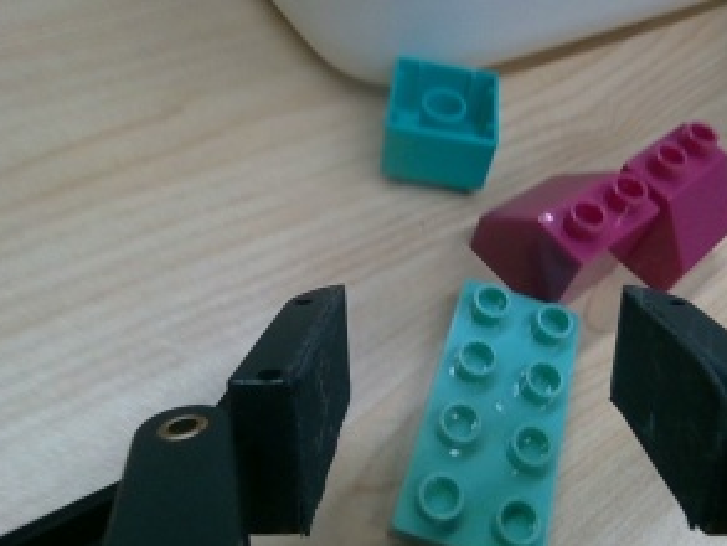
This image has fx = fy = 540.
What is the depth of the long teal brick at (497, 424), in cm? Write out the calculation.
True span ≈ 3.0 cm
Opposite edges: (428, 404), (561, 444)
Span in the image = √((561 − 428)² + (444 − 404)²) = 139 px
Distance = focal length × true span ÷ span in the image = 540 × 3.0 ÷ 139 = 11.7 cm
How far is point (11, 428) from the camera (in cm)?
11.3
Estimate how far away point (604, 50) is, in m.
0.22
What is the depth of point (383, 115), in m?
0.18
